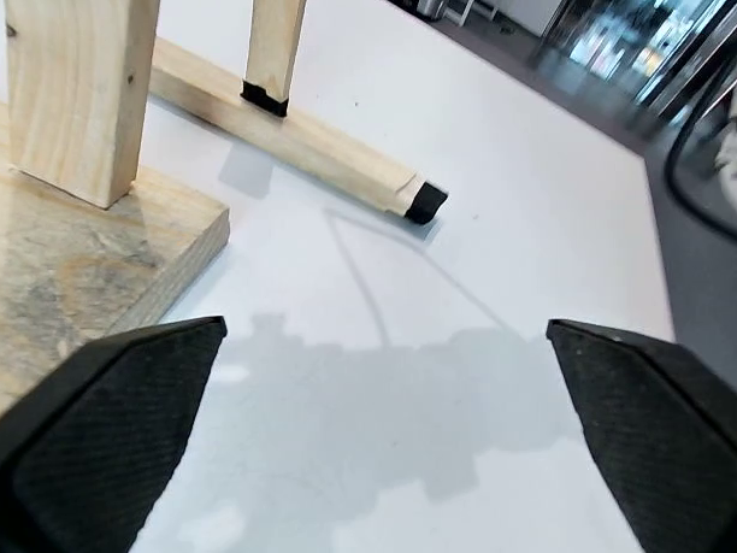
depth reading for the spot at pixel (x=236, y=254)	195 mm
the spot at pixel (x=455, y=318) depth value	218 mm
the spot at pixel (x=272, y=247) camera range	205 mm
